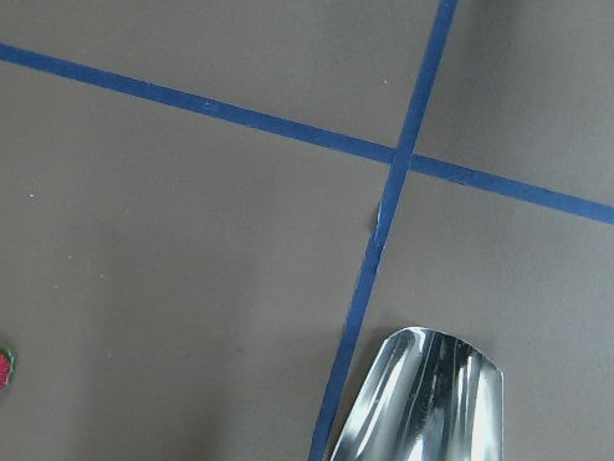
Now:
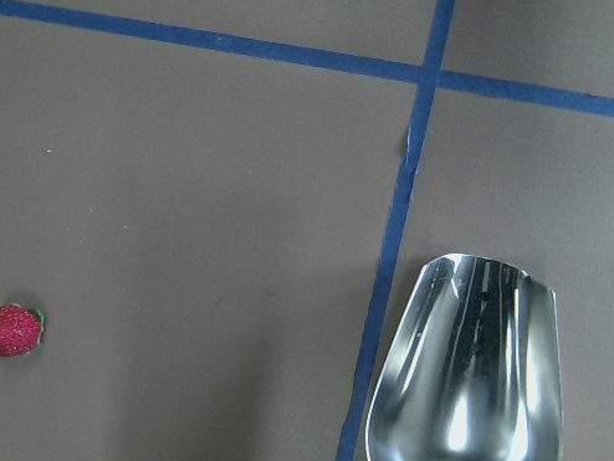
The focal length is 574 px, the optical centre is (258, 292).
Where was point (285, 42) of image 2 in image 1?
[269, 114]
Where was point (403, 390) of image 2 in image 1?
[358, 452]
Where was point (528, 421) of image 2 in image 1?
out of view
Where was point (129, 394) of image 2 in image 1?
[94, 438]
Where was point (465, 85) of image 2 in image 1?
[434, 170]
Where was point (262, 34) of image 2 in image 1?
[249, 103]
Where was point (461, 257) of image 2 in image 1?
[421, 331]
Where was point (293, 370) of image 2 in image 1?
[256, 426]
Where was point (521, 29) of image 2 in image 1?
[489, 123]
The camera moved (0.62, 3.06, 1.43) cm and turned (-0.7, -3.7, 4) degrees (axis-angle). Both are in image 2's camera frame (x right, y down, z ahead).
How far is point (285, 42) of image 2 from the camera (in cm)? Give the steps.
Same point in image 1: (269, 114)
Lens distortion: small
Corrected for the turn = (269, 114) rotated by (0.7, 3.7, -4) degrees = (293, 104)
Parallax in y = 104 − 42 = 62 px
Pixels from centre = 104 − 292 = -188 px
Depth = (focal length × move down − pixels from centre × move ahead) ÷ parallax = (574 × 3.06 − (-188) × 1.43) ÷ 62 = (1756.44 − (-268.84)) ÷ 62 = 2025.28 ÷ 62 = 32.7 cm
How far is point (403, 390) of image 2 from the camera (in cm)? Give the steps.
Same point in image 1: (358, 452)
Lens distortion: small
Corrected for the turn = (358, 452) rotated by (0.7, 3.7, -4) degrees = (407, 438)
Parallax in y = 438 − 390 = 48 px
Pixels from centre = 438 − 292 = 146 px
Depth = (focal length × move down − pixels from centre × move ahead) ÷ parallax = (574 × 3.06 − 146 × 1.43) ÷ 48 = (1756.44 − 208.78) ÷ 48 = 1547.66 ÷ 48 = 32.2 cm
